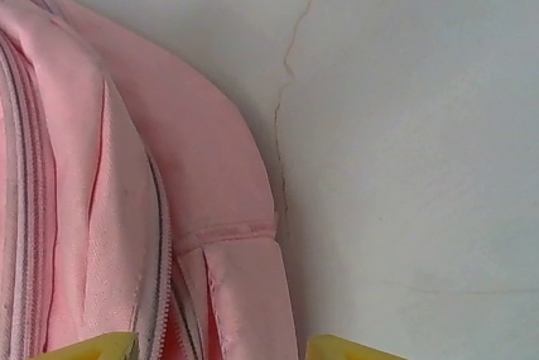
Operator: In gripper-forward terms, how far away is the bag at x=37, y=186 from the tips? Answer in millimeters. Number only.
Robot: 83
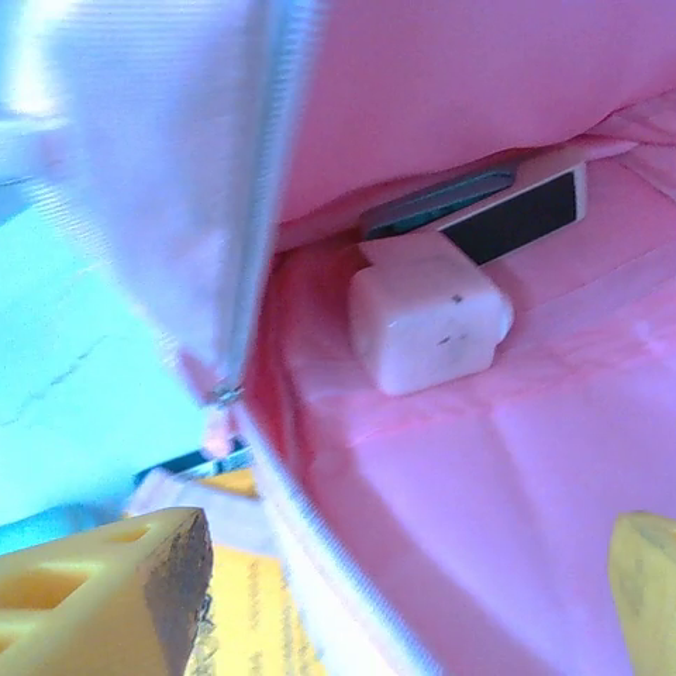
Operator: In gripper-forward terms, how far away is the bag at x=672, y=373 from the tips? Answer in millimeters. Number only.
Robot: 162
